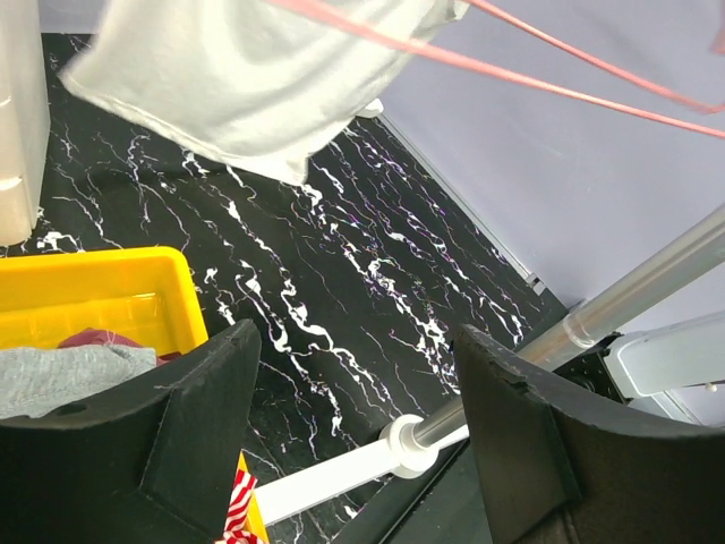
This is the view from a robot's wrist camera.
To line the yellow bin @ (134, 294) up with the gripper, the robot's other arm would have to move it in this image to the right.
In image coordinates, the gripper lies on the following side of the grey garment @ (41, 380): right.
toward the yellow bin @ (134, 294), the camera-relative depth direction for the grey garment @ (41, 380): farther
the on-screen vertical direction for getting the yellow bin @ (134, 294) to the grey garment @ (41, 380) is down
